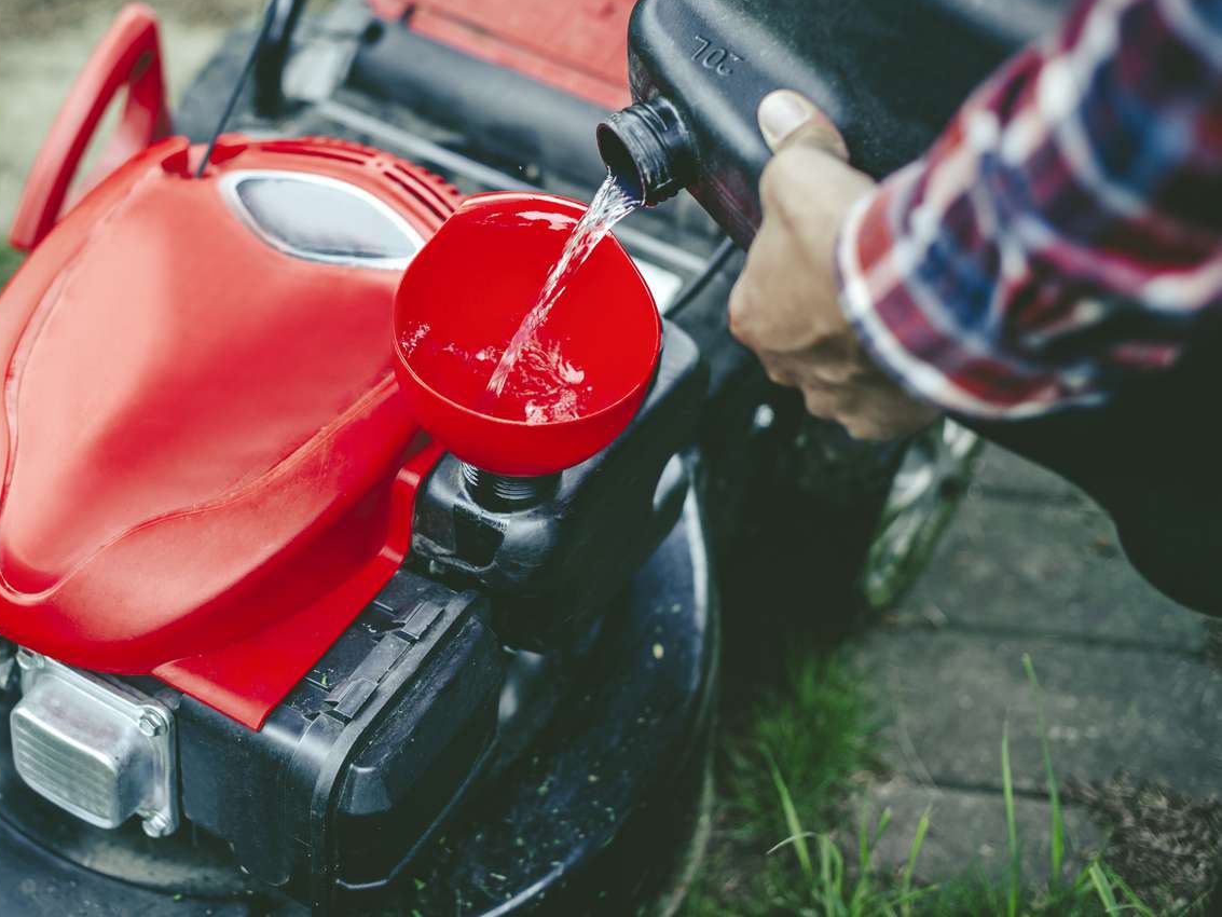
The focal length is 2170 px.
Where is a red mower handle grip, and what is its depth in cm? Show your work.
Pixel: (86, 113)
Endpoints: (15, 246), (158, 23)
Apparent size = sqrt((158 - 15)**2 + (246 - 23)**2) = 265 px
Actual size ~ 14.0 cm
Distance from the camera = focal length * actual size / apparent size = 2170 * 14.0 / 265 = 114.6 cm
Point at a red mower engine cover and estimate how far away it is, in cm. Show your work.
Pixel: (192, 419)
Endpoints: (66, 661), (338, 142)
Apparent size = sqrt((338 - 66)**2 + (661 - 142)**2) = 586 px
Actual size ~ 25.4 cm
Distance from the camera = focal length * actual size / apparent size = 2170 * 25.4 / 586 = 94.1 cm
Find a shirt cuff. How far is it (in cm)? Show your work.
Pixel: (921, 319)
Endpoints: (847, 216), (999, 415)
Apparent size = sqrt((999 - 847)**2 + (415 - 216)**2) = 250 px
Actual size ~ 8.7 cm
Distance from the camera = focal length * actual size / apparent size = 2170 * 8.7 / 250 = 75.5 cm
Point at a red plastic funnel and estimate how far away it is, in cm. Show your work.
Pixel: (491, 311)
Endpoints: (462, 207), (581, 460)
Apparent size = sqrt((581 - 462)**2 + (460 - 207)**2) = 280 px
Actual size ~ 11.7 cm
Distance from the camera = focal length * actual size / apparent size = 2170 * 11.7 / 280 = 90.7 cm
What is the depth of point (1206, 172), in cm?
66.6
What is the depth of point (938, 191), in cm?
73.0
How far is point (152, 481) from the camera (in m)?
0.91
